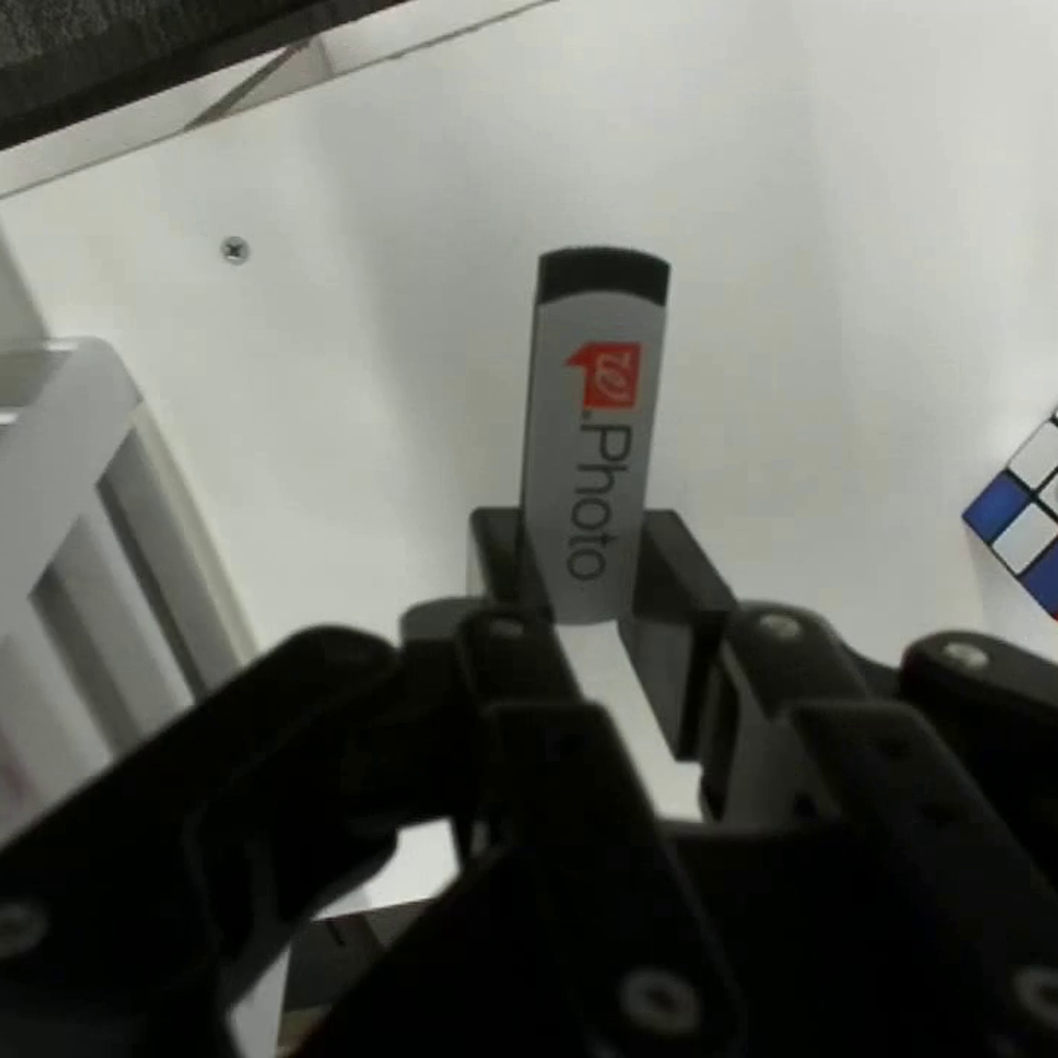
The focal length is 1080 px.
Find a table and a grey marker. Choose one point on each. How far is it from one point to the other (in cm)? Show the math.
Table: pixel (343, 368), depth ≈ 32.5 cm
Grey marker: pixel (597, 425), depth ≈ 15.5 cm
Offset across the image ≈ 5.4 cm
Depth offset = 32.5 − 15.5 = 17.0 cm
Total distance = √(offset across the image² + depth offset²) = √(5.4² + 17.0²) = 17.8 cm
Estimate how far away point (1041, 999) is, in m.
0.068
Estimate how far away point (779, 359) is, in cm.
31.6
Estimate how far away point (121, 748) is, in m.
0.278
